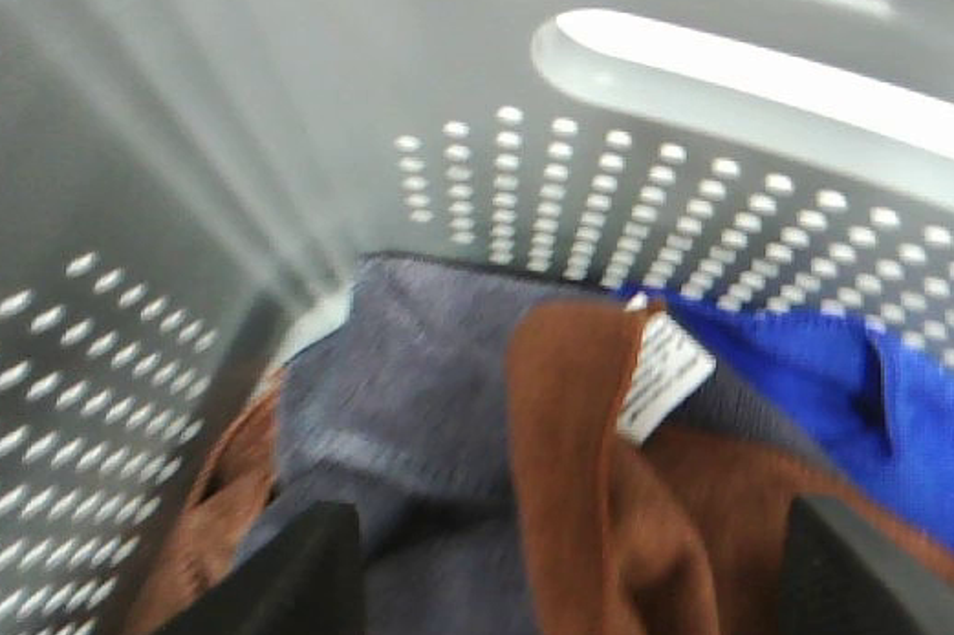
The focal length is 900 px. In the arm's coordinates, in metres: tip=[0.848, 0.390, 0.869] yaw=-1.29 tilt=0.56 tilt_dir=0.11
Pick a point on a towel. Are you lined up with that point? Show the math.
Towel: pixel (601, 553)
Spot straight below the gripper: (534, 546)
Gap right in the picture ≈ 0.011 m
Gap up in the picture ≈ -0.001 m
Picture right, in the arm's axes = (cos(yaw), sin(yaw)) = (cos(-1.29), sin(-1.29)) = (0.277, -0.961)
Picture up, in the arm's axes = (-sin(yaw), cos(yaw)) = (0.961, 0.277)
Move = gap right × picture right + gap up × picture up = 0.011 × (0.277, -0.961) + (-0.001) × (0.961, 0.277) = (0.002, -0.011) m
Target = tip + move = (0.848, 0.390) + (0.002, -0.011) = (0.850, 0.379) m
Distance to move = √(0.002² + (-0.011)²) = 0.011 m
Lined up (within 0.02 m)? 0.011 < 0.02, so yes
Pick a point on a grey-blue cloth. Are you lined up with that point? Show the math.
Grey-blue cloth: pixel (418, 460)
Spot straight below the gripper: (534, 546)
Gap right in the picture ≈ -0.024 m
Gap up in the picture ≈ 0.017 m
Picture right, in the arm's axes = (cos(yaw), sin(yaw)) = (cos(-1.29), sin(-1.29)) = (0.277, -0.961)
Picture up, in the arm's axes = (-sin(yaw), cos(yaw)) = (0.961, 0.277)
Move = gap right × picture right + gap up × picture up = -0.024 × (0.277, -0.961) + 0.017 × (0.961, 0.277) = (0.010, 0.028) m
Target = tip + move = (0.848, 0.390) + (0.010, 0.028) = (0.858, 0.418) m
Distance to move = √(0.010² + 0.028²) = 0.030 m
Lined up (within 0.02 m)? 0.030 ≥ 0.02, so no
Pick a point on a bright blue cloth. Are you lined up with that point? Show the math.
Bright blue cloth: pixel (921, 412)
Spot straight below the gripper: (534, 546)
Gap right in the picture ≈ 0.097 m
Gap up in the picture ≈ 0.031 m
Picture right, in the arm's axes = (cos(yaw), sin(yaw)) = (cos(-1.29), sin(-1.29)) = (0.277, -0.961)
Picture up, in the arm's axes = (-sin(yaw), cos(yaw)) = (0.961, 0.277)
Move = gap right × picture right + gap up × picture up = 0.097 × (0.277, -0.961) + 0.031 × (0.961, 0.277) = (0.057, -0.085) m
Target = tip + move = (0.848, 0.390) + (0.057, -0.085) = (0.905, 0.305) m
Distance to move = √(0.057² + (-0.085)²) = 0.102 m
Lined up (within 0.02 m)? 0.102 ≥ 0.02, so no
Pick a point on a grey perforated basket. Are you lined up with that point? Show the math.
Grey perforated basket: pixel (757, 169)
Spot straight below the gripper: (534, 546)
Gap right in the picture ≈ 0.036 m
Gap up in the picture ≈ 0.068 m
Picture right, in the arm's axes = (cos(yaw), sin(yaw)) = (cos(-1.29), sin(-1.29)) = (0.277, -0.961)
Picture up, in the arm's axes = (-sin(yaw), cos(yaw)) = (0.961, 0.277)
Move = gap right × picture right + gap up × picture up = 0.036 × (0.277, -0.961) + 0.068 × (0.961, 0.277) = (0.075, -0.016) m
Target = tip + move = (0.848, 0.390) + (0.075, -0.016) = (0.923, 0.374) m
Distance to move = √(0.075² + (-0.016)²) = 0.077 m
Lined up (within 0.02 m)? 0.077 ≥ 0.02, so no
